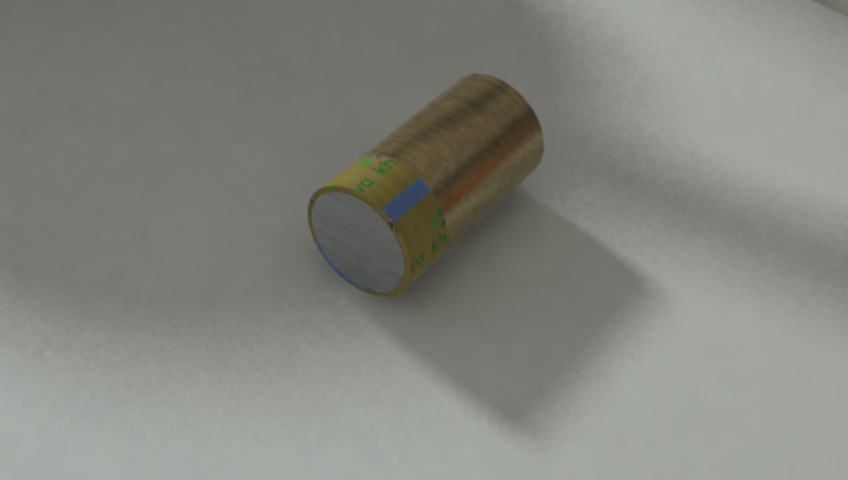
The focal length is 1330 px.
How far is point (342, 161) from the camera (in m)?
0.380
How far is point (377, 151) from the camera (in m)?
0.335
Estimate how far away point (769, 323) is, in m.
0.341
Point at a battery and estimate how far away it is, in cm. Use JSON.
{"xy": [425, 184], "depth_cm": 32.8}
